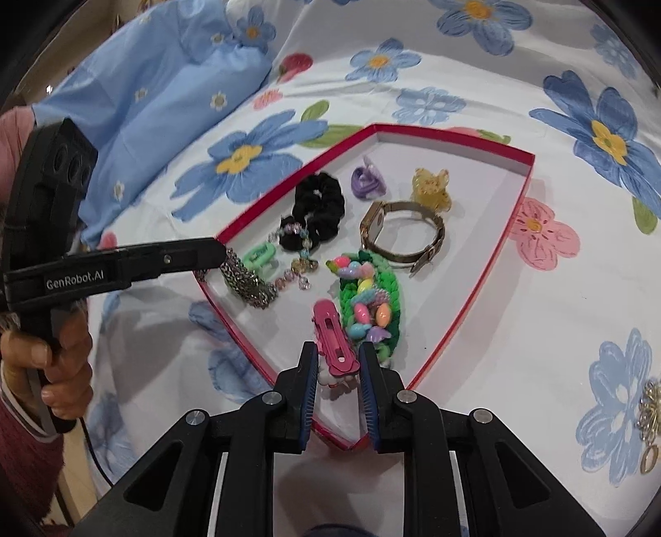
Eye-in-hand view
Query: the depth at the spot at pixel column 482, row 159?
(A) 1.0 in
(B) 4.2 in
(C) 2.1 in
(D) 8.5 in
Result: D
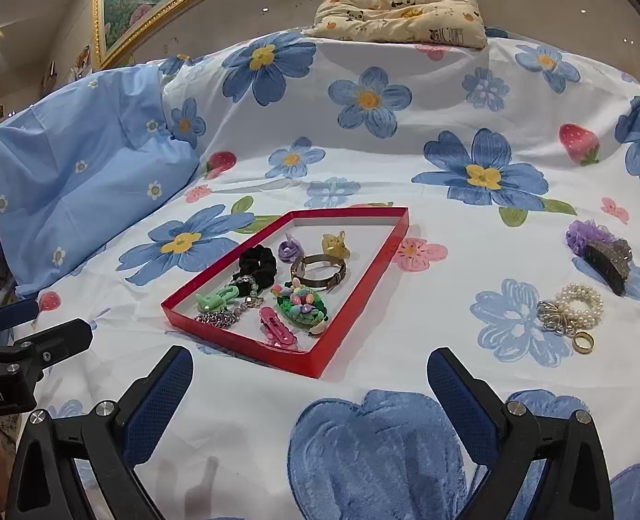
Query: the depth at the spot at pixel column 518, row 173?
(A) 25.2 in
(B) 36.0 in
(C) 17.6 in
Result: C
